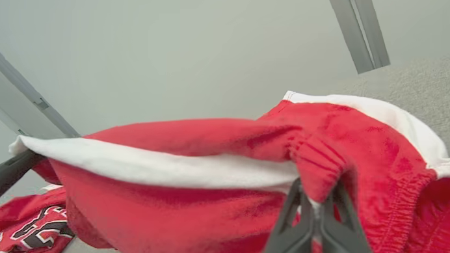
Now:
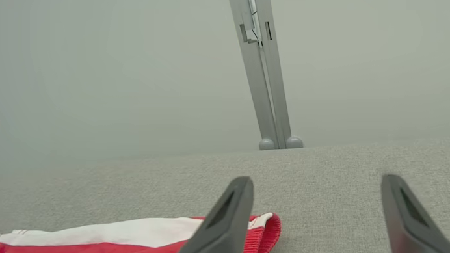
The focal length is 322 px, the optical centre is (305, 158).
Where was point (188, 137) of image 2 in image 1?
[284, 90]
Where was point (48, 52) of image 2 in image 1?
[147, 38]
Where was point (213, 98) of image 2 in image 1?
[301, 41]
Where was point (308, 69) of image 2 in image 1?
out of view
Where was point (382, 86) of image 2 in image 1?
out of view
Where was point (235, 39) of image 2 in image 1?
out of view
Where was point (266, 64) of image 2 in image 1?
out of view
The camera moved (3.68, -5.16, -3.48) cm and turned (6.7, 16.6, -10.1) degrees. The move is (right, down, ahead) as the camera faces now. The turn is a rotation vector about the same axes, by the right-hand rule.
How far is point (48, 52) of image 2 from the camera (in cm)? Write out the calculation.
In image 1: (147, 38)
Lens distortion: too large to triangulate
Depth by eye ≈ 71.6 cm
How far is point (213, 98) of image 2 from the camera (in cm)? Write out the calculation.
In image 1: (301, 41)
Lens distortion: small
With the camera's turn undone = (301, 41) rotated by (-6.7, -16.6, 10.1) degrees = (225, 71)
Shift in y = 71 - 98 = -27 px
Pixels from centre = 71 - 158 = -87 px
Depth = (focal length · move down - pixels from centre · move ahead) / shift = (322 · (-5.16) - (-87) · (-3.48)) / (-27) = (-1661.52 - 302.76) / (-27) = -1964.28 / (-27) = 72.8 cm
